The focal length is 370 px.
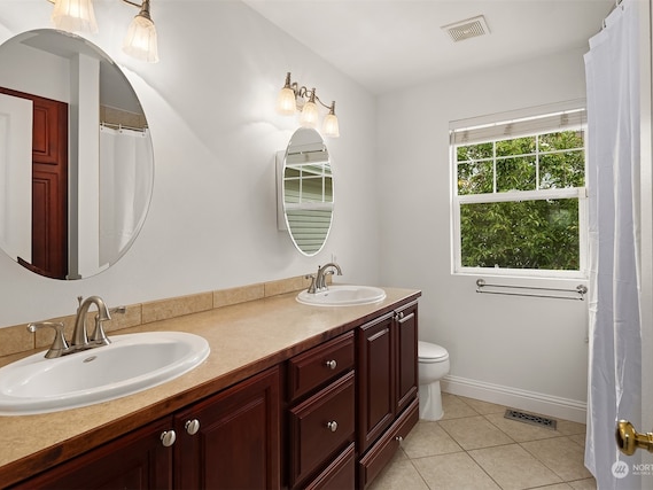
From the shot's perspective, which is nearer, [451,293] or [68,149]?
[68,149]

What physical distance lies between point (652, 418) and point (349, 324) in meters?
1.01

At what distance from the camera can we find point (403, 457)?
2.08 meters

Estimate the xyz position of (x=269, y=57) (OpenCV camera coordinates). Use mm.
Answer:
(-329, -1077, 2115)

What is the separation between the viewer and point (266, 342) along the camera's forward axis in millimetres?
1243

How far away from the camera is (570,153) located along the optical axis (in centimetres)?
256

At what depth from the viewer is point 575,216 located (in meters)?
2.55

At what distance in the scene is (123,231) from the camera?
1.39 meters

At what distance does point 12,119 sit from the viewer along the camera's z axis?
1.12 metres

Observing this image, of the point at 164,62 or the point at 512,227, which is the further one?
the point at 512,227

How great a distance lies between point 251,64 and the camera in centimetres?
200

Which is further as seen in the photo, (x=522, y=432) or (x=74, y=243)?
(x=522, y=432)

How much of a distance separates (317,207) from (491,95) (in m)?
1.61

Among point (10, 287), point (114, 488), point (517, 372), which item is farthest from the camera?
point (517, 372)

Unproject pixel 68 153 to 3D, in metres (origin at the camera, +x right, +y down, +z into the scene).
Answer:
(-0.87, -0.31, 1.25)

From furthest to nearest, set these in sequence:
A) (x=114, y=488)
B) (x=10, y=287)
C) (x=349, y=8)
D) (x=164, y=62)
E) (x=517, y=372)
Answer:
1. (x=517, y=372)
2. (x=349, y=8)
3. (x=164, y=62)
4. (x=10, y=287)
5. (x=114, y=488)

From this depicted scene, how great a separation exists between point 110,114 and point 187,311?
33.2 inches

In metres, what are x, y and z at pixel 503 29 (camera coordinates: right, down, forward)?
(1.08, -1.31, 2.22)

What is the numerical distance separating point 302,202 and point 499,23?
158 cm

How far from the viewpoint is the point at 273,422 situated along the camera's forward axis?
1.14 metres

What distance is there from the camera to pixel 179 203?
162 cm

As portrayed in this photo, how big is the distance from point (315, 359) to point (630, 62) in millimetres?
1670

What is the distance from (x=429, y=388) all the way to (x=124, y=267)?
2.03 m
